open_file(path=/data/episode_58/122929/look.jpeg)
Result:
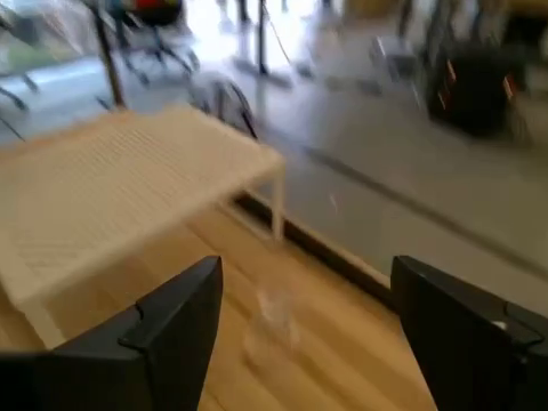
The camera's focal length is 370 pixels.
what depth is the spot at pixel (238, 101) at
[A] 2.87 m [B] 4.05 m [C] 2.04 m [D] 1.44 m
C
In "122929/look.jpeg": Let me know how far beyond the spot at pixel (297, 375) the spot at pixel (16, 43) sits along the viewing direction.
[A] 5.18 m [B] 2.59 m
B
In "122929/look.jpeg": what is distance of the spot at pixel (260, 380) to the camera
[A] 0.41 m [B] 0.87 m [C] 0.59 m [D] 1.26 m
A
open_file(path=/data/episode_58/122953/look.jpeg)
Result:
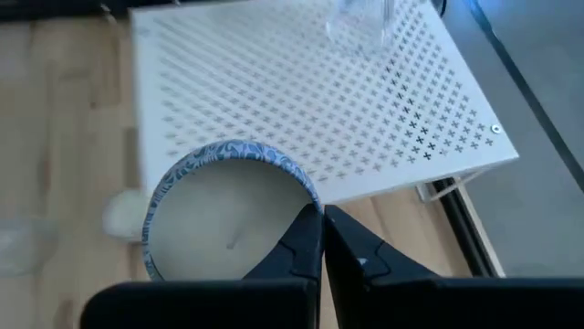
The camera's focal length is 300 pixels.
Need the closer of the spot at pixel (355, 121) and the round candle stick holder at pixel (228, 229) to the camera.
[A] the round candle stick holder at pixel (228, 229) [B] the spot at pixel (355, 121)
A
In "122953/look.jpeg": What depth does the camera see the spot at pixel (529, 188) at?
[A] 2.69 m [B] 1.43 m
B
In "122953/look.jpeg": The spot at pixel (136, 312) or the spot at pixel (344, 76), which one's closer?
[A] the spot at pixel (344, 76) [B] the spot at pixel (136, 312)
B
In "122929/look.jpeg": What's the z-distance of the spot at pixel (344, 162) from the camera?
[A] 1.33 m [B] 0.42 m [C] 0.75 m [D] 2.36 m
D
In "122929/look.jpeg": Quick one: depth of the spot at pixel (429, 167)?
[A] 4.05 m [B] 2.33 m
B
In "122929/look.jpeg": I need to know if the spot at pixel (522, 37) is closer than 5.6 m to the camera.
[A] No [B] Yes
B
